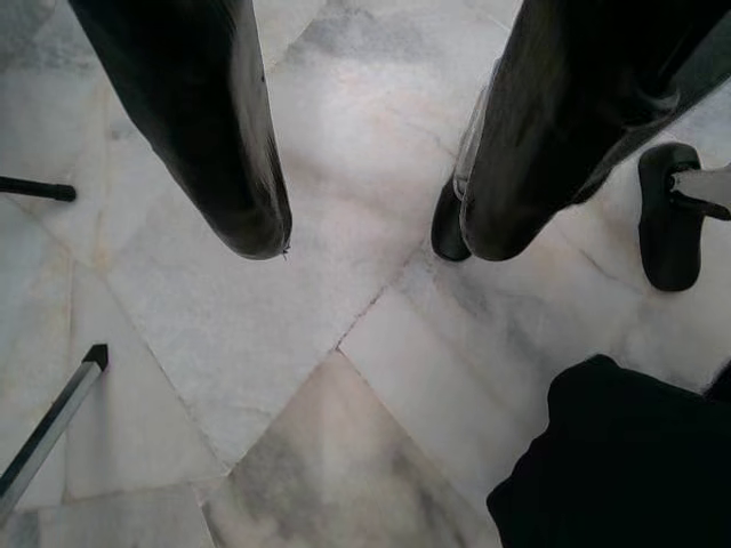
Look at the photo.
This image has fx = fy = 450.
If I'm looking through this camera, how far away is point <385, 236>?
58.3 cm.
At what distance from the camera does point <241, 246> appear?
8.7 cm.
How far is point <416, 420> located from point <385, 236>?
23.5 cm.
How far do you reckon point <306, 58> is from point <406, 244>?
28.2 cm.
How far is point <306, 58> from where the picture was taken?
59.9 cm.
Depth of point <416, 420> from the viewer?
56.7 cm.
What distance is point <31, 316> from the camera at?
61.1 cm.
Depth of point <258, 427> from the viewer?
58.1 cm.
